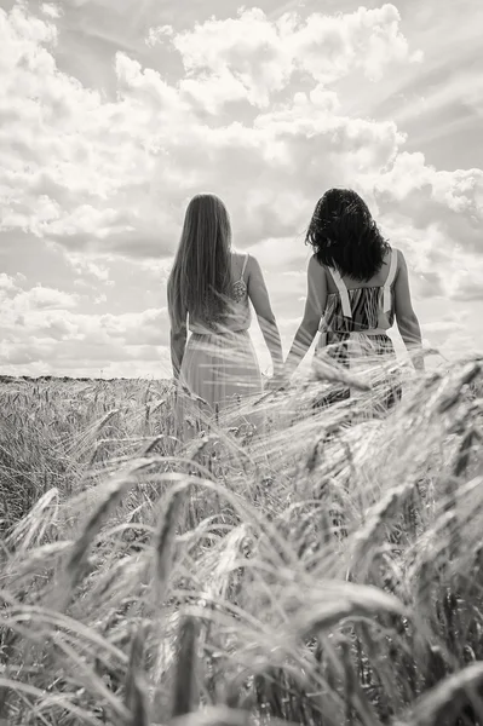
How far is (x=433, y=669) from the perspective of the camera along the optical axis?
1303mm

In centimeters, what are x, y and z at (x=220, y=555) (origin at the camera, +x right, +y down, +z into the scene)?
(-4, 39, 139)

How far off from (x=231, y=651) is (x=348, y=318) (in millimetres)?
2355

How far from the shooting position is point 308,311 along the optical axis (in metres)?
3.81

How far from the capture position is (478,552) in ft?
4.71

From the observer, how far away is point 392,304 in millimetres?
3797

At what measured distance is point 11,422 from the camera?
563 centimetres

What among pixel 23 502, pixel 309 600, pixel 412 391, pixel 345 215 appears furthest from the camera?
pixel 23 502

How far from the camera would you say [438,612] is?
60.6 inches

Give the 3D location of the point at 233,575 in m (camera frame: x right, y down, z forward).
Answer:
(-0.02, 0.56, 1.80)

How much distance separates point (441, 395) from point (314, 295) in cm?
247

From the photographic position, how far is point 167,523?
109 cm

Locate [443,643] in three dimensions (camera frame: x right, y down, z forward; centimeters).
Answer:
(40, 56, 136)

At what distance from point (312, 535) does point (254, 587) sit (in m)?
0.62

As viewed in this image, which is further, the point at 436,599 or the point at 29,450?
the point at 29,450

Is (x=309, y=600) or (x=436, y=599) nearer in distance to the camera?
(x=309, y=600)

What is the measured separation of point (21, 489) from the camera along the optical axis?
15.0 ft

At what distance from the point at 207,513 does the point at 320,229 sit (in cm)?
177

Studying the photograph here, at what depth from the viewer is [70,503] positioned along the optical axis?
5.34 ft

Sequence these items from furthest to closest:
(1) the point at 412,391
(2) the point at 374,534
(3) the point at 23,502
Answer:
(3) the point at 23,502
(1) the point at 412,391
(2) the point at 374,534

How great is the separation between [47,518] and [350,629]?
855 millimetres

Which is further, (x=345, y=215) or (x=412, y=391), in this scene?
(x=345, y=215)

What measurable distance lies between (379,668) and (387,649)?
176 mm
